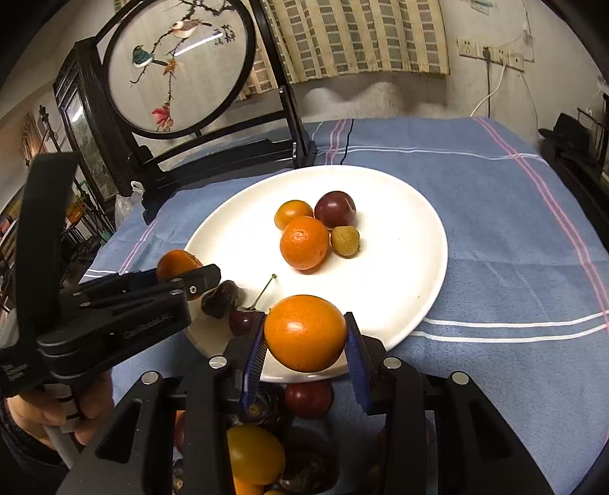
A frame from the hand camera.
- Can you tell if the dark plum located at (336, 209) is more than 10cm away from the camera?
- Yes
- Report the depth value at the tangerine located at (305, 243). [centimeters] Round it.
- 18cm
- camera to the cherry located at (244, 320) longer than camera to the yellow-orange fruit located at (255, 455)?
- Yes
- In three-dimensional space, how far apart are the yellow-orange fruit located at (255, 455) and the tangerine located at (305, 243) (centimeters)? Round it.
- 15cm
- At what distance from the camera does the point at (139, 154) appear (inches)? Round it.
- 14in
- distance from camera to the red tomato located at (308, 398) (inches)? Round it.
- 5in
